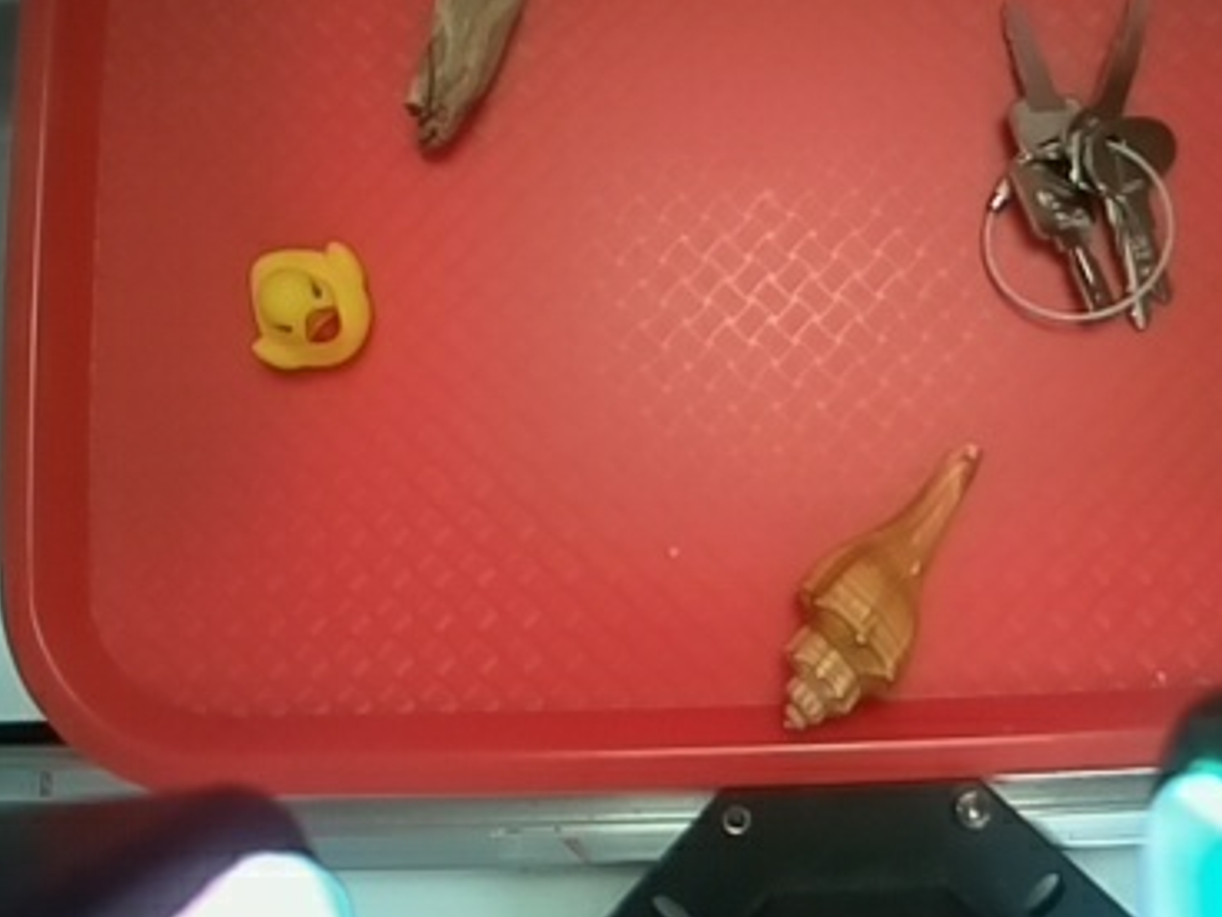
Question: Planning a pinch grasp on the duck: how wide is it in inches? Use a full sentence.
Answer: The real-world width of the duck is close to 1.2in.

Question: Camera distance of the duck in inches? Use a full sentence.
Answer: Seen from the camera, the duck lies at a depth of 11.1in.

Question: What's the distance to the tray from the camera position in inches? Use a full sentence.
Answer: The tray sits 11.7in from the camera.

